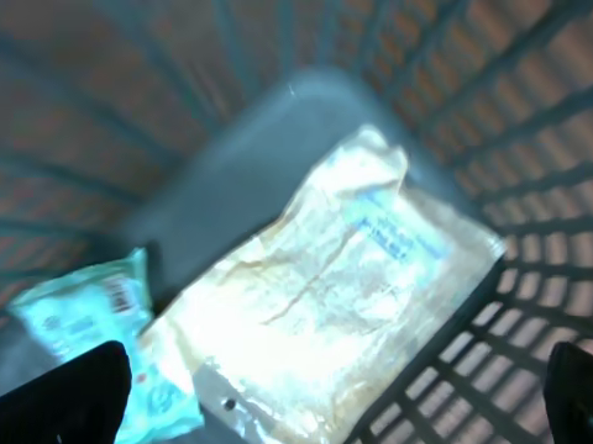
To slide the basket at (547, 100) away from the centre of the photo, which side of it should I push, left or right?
left
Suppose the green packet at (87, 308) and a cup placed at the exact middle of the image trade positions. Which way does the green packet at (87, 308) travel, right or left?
right
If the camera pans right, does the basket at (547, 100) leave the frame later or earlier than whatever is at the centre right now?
later
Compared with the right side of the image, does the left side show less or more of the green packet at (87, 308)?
more
